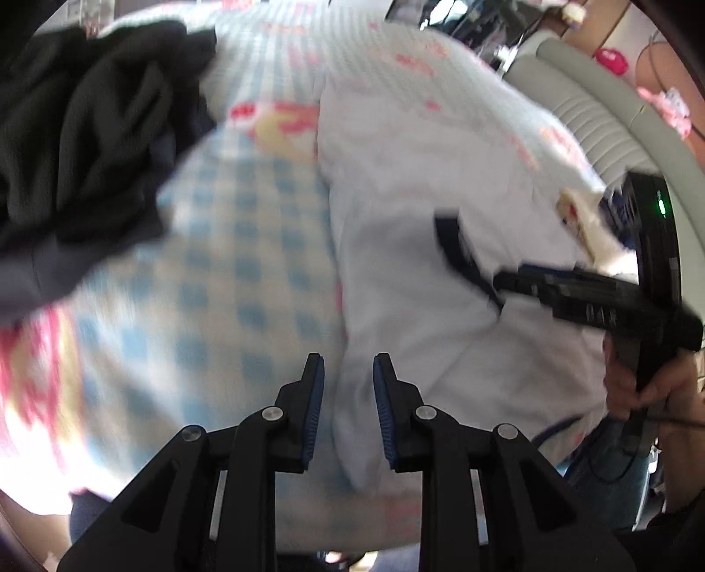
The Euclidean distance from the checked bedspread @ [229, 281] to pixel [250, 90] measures 20.7 cm.
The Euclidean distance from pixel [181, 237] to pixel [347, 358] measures 9.6 cm.
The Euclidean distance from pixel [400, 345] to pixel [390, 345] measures 0.5 cm.
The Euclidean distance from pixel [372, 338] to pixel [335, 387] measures 2.8 cm.
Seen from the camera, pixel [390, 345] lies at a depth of 12.2 cm.
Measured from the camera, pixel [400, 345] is 12.4 cm away.
